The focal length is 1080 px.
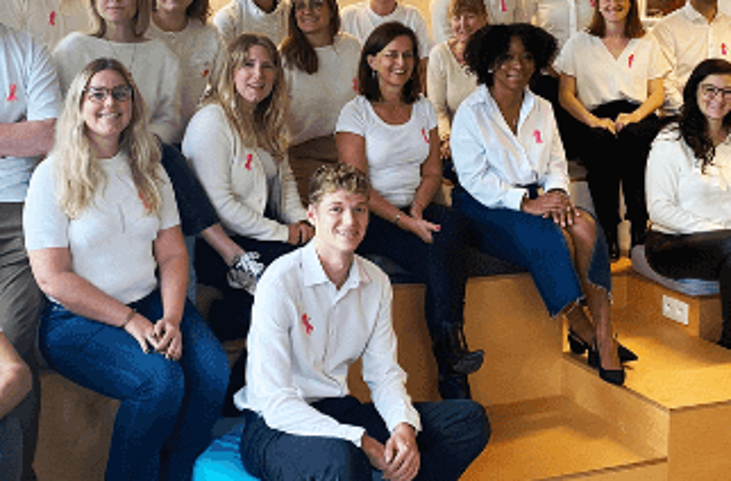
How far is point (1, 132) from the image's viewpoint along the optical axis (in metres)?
3.36

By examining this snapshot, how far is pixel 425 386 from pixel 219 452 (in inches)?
40.0

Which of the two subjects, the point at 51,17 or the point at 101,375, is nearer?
the point at 101,375

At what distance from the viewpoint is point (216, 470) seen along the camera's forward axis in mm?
3313

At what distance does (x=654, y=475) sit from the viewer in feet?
12.7

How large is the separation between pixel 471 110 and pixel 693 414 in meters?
1.42

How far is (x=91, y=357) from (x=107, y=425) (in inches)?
19.6

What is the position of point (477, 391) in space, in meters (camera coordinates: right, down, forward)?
(0.45, 0.60, 4.36)

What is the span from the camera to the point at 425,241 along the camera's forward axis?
406 centimetres

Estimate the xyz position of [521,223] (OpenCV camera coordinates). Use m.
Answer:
(0.60, -0.07, 4.20)

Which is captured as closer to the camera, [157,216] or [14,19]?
[157,216]

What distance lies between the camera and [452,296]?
3981 millimetres

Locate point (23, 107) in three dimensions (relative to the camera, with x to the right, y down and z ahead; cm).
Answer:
(-111, -43, 346)

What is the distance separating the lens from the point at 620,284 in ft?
16.7

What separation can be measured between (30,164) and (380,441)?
4.69 feet

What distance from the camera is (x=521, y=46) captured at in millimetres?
4249

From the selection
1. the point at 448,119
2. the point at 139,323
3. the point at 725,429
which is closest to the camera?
the point at 139,323

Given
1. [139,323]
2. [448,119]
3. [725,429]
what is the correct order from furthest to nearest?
[448,119], [725,429], [139,323]

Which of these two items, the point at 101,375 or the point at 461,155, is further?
the point at 461,155

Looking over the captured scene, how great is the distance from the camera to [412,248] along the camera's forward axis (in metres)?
4.10

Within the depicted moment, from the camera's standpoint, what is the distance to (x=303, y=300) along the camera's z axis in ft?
10.6

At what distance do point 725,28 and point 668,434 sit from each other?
2.38m

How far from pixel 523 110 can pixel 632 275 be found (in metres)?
1.23
